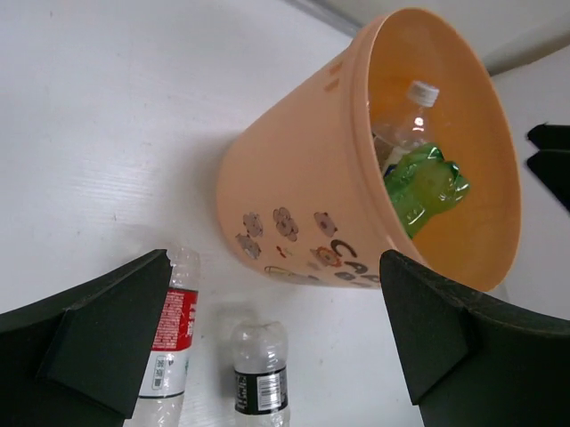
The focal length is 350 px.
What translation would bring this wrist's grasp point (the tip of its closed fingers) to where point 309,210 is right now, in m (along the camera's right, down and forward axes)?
(0.022, -0.022, 0.113)

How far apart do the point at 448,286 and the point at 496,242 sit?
0.27 meters

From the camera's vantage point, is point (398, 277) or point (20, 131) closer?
point (398, 277)

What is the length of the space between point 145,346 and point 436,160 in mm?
265

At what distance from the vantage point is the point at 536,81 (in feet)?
2.56

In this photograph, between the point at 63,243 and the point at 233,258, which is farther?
the point at 233,258

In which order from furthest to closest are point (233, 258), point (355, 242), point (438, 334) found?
point (233, 258) > point (355, 242) > point (438, 334)

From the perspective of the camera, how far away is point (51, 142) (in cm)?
31.6

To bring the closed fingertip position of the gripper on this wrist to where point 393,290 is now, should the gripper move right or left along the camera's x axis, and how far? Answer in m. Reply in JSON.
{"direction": "right", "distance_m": 0.046}

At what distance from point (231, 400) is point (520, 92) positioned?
884mm

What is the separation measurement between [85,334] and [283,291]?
36.3cm

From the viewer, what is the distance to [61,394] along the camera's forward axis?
0.262 ft

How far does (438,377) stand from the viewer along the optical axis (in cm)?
9.2

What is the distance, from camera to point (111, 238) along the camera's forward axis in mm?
334

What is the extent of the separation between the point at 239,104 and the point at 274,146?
0.19 meters

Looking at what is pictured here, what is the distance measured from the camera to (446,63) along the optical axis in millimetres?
330

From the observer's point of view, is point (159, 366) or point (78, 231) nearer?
point (159, 366)

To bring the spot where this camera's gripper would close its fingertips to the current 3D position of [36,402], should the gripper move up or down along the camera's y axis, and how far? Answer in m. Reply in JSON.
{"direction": "down", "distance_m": 0.023}

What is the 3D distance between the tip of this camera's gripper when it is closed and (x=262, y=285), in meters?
0.28

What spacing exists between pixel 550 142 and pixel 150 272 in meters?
0.29

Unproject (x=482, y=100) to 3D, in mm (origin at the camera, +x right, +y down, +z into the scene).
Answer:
(195, -118, 345)

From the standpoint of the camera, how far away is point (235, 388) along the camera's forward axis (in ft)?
1.26

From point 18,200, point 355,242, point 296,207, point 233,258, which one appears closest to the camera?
point 355,242

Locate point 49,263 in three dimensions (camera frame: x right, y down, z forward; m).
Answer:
(-0.207, 0.039, 0.301)

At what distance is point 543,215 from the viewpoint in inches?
29.51

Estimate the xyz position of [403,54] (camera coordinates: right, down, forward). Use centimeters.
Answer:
(10.7, -15.1, 31.8)

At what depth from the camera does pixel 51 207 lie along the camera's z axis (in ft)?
1.01
